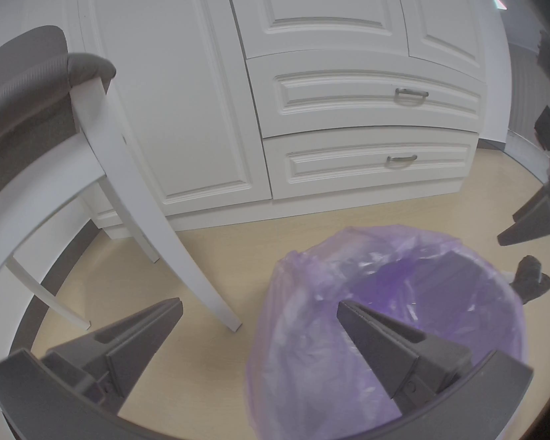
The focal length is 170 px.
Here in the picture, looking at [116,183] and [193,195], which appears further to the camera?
[193,195]

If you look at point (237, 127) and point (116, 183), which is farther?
point (237, 127)

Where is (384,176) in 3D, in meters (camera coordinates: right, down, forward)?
(0.334, -0.129, 0.470)

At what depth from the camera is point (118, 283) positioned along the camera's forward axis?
0.412 meters

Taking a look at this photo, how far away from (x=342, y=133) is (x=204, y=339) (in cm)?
56.9

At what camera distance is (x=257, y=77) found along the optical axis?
11.73 inches

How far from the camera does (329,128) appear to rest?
1.239 ft

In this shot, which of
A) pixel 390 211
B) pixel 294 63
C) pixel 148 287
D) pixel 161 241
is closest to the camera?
pixel 161 241

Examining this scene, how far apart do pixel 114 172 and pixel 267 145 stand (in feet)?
1.170

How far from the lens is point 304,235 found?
496 millimetres

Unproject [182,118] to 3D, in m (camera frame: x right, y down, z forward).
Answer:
(-0.217, -0.246, 0.340)

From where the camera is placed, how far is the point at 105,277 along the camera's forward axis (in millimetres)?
433

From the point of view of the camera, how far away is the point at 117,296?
1.223ft

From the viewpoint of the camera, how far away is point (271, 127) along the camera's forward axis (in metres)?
0.372

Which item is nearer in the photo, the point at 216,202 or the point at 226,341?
the point at 226,341

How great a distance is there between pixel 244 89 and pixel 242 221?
0.388 metres

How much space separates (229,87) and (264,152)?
176 millimetres

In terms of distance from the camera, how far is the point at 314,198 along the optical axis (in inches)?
20.55

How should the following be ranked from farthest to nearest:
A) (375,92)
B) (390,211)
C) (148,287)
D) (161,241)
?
(390,211) > (148,287) > (375,92) > (161,241)

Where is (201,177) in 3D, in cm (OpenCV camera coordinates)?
(-20.4, -11.9, 44.6)

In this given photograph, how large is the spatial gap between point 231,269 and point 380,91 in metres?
0.586

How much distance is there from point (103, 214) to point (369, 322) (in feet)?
2.832

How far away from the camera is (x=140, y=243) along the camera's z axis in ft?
1.385
